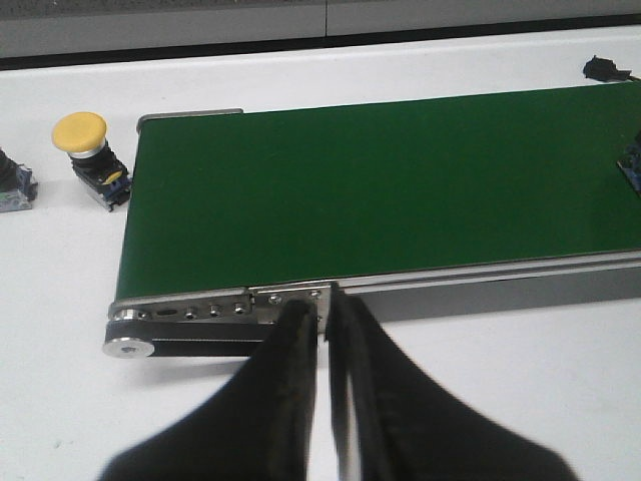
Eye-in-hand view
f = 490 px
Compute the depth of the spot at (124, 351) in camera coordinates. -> about 11.1in
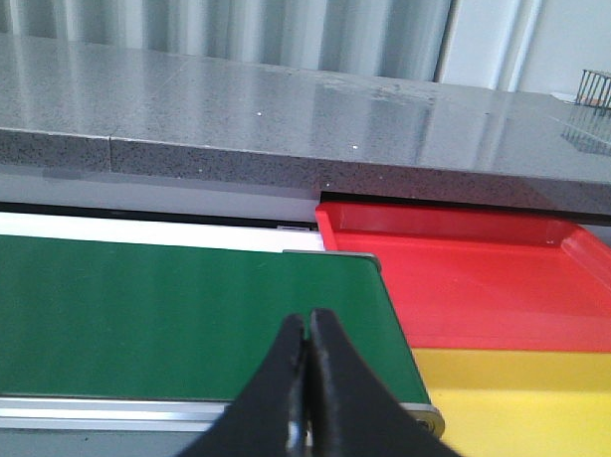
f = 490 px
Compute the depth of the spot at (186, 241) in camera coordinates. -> about 20.5in
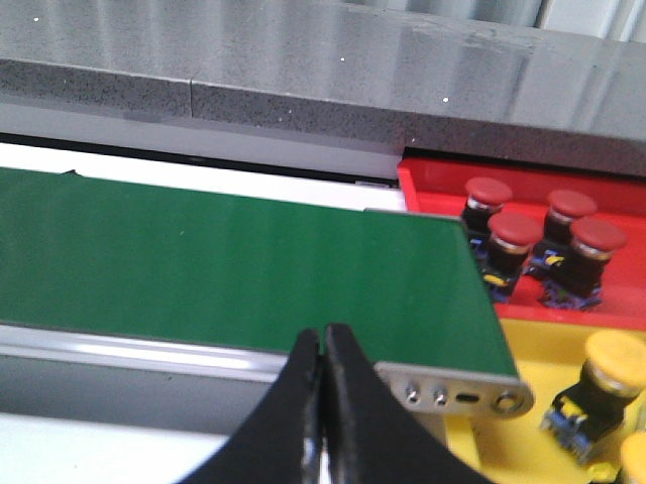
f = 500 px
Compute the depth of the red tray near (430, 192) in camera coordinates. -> about 21.6in
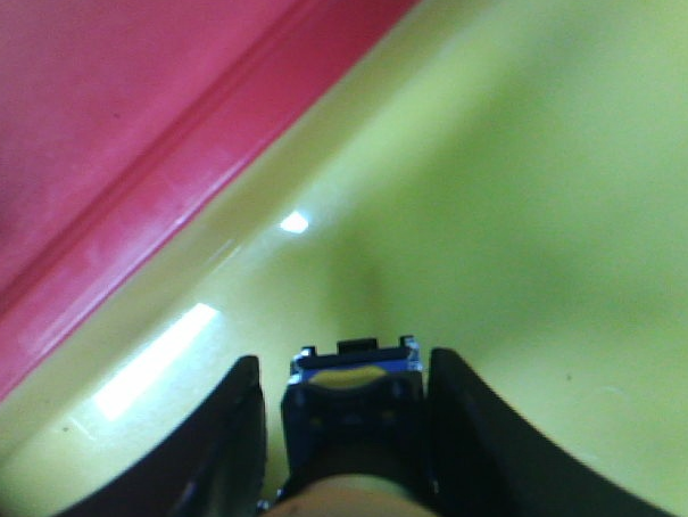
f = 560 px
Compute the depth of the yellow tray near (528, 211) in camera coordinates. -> about 6.1in
